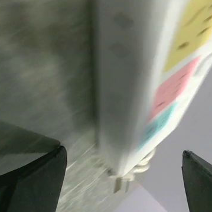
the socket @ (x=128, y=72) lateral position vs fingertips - 0.4 cm right
